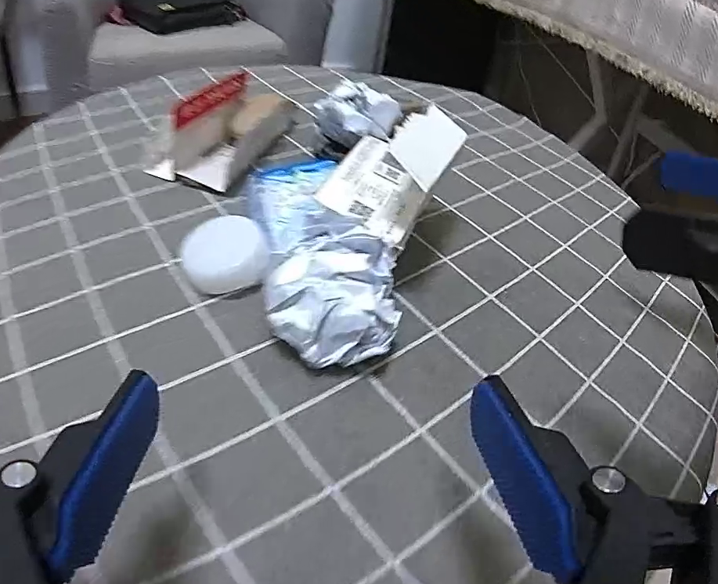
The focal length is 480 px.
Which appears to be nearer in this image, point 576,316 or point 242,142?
point 576,316

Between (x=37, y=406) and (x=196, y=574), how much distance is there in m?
0.09

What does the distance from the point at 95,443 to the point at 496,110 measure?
0.45 m

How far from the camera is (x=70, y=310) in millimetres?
180

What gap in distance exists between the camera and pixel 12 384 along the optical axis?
14.7 cm

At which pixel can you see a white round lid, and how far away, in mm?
(225, 255), 199 mm

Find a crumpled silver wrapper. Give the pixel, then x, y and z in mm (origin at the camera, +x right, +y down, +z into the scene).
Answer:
(331,308), at (-10, 6, 170)

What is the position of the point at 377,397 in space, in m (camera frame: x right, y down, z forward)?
(0.007, 0.040, 0.179)

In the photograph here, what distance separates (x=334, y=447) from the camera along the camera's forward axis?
0.16 metres

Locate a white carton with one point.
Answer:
[398,183]

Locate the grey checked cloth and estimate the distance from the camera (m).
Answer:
(128,233), 0.222 m

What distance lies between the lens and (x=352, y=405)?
0.17m

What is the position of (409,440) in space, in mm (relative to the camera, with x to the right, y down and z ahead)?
(19, 54, 168)

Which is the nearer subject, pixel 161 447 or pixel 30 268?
pixel 161 447

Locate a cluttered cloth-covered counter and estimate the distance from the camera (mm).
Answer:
(629, 6), 687 mm

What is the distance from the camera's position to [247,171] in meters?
0.28

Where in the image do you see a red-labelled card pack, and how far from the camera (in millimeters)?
(210, 108), 261 millimeters

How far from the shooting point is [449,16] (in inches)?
56.81

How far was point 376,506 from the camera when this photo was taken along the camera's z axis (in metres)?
0.15

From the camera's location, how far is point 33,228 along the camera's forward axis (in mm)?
211

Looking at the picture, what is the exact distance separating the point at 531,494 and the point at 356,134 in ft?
0.69

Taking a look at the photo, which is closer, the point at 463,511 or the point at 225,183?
the point at 463,511

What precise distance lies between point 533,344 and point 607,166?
1.15m
